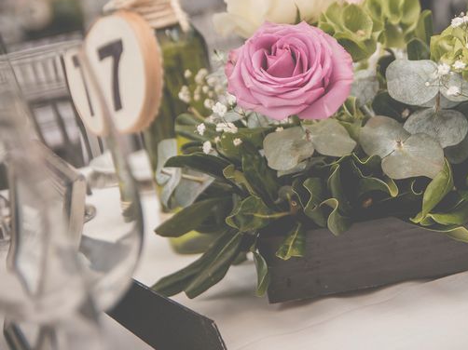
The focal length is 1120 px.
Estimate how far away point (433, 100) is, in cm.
76.1
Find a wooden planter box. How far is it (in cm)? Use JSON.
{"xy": [391, 256], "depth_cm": 77.4}
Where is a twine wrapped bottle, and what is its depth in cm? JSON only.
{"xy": [165, 22], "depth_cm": 95.4}
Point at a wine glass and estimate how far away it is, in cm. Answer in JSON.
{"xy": [109, 204], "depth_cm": 64.2}
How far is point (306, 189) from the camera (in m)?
0.771
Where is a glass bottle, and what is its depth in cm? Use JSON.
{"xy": [172, 58], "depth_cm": 96.8}
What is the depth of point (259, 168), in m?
0.778
